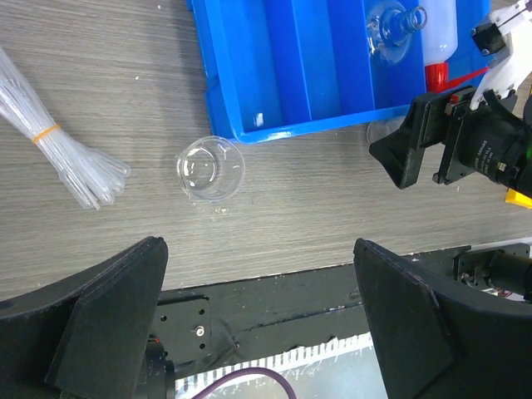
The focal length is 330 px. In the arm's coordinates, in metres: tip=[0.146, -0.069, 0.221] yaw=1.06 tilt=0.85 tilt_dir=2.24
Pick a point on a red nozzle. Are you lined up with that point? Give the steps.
Red nozzle: at (436, 72)
Spot straight below the gripper: (180, 199)
Error right in the picture ~ 0.316 m
Error up in the picture ~ 0.154 m
Picture right, in the arm's axes = (cos(yaw), sin(yaw)) = (cos(1.06), sin(1.06)) = (0.489, 0.872)
Picture up, in the arm's axes = (-sin(yaw), cos(yaw)) = (-0.872, 0.489)
Move = error right * picture right + error up * picture up = 0.316 * (0.489, 0.872) + 0.154 * (-0.872, 0.489) = (0.020, 0.351) m
Target = tip + move = (0.146, -0.069) + (0.020, 0.351) = (0.166, 0.282) m
Length of the move = sqrt(0.020**2 + 0.351**2) = 0.352 m
Lined up (within 0.02 m)? 0.352 >= 0.02, so no
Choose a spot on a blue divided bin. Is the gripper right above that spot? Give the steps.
Blue divided bin: at (291, 72)
Spot straight below the gripper: (180, 199)
Error right in the picture ~ 0.112 m
Error up in the picture ~ 0.133 m
Picture right, in the arm's axes = (cos(yaw), sin(yaw)) = (cos(1.06), sin(1.06)) = (0.489, 0.872)
Picture up, in the arm's axes = (-sin(yaw), cos(yaw)) = (-0.872, 0.489)
Move = error right * picture right + error up * picture up = 0.112 * (0.489, 0.872) + 0.133 * (-0.872, 0.489) = (-0.061, 0.163) m
Target = tip + move = (0.146, -0.069) + (-0.061, 0.163) = (0.085, 0.094) m
Length of the move = sqrt((-0.061)**2 + 0.163**2) = 0.174 m
Lined up (within 0.02 m)? 0.174 >= 0.02, so no
